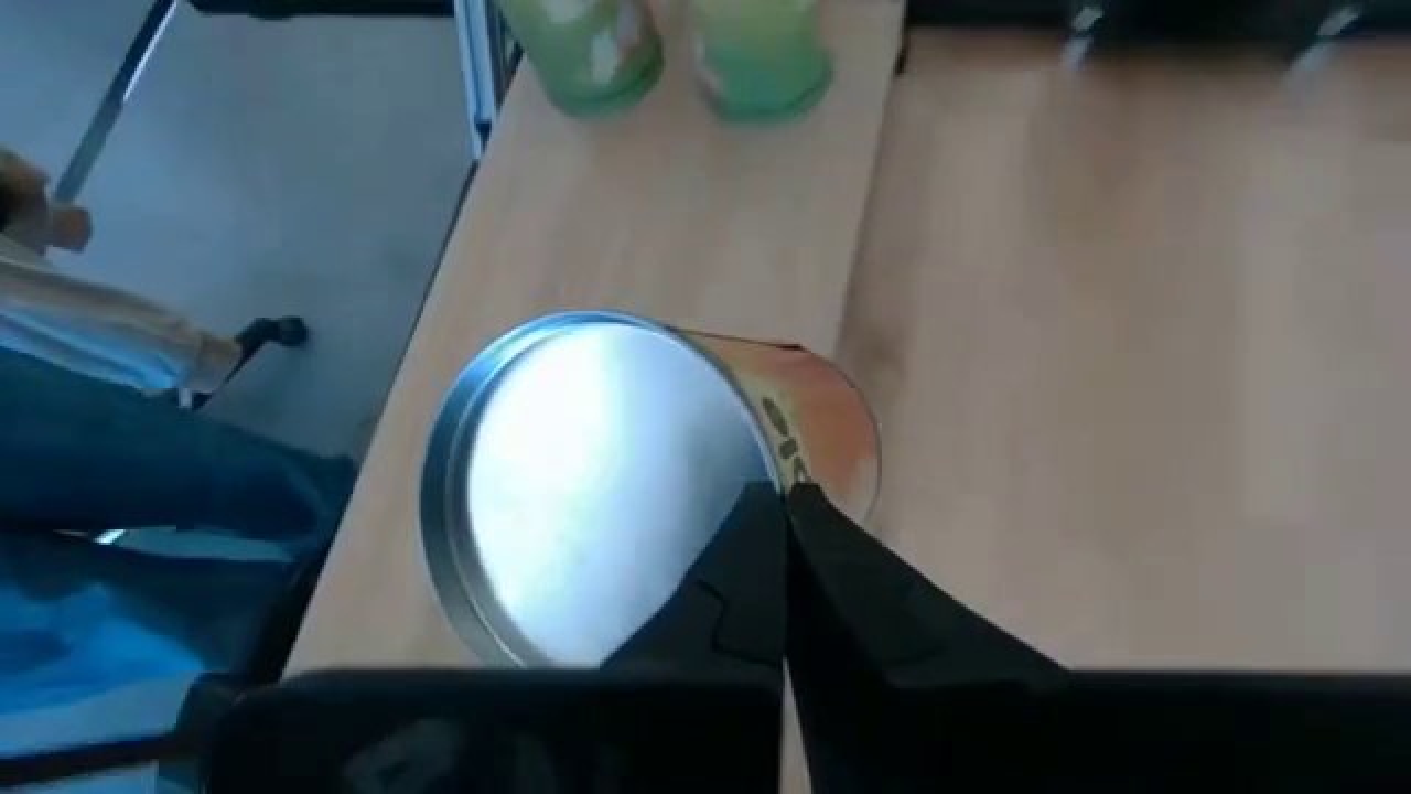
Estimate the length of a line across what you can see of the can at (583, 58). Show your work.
Actual size: about 6.5 cm
Opposite edges: (528, 58), (662, 58)
Size in the image = 662 - 528 = 134 px
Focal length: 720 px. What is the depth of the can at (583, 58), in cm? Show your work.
Depth = focal length * actual size / size in the image = 720 * 6.5 / 134 = 34.9 cm
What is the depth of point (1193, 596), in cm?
27.8
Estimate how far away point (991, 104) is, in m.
0.363
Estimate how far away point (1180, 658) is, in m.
0.273
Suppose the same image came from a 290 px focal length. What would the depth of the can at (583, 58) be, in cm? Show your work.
Depth = focal length * actual size / size in the image = 290 * 6.5 / 134 = 14.1 cm
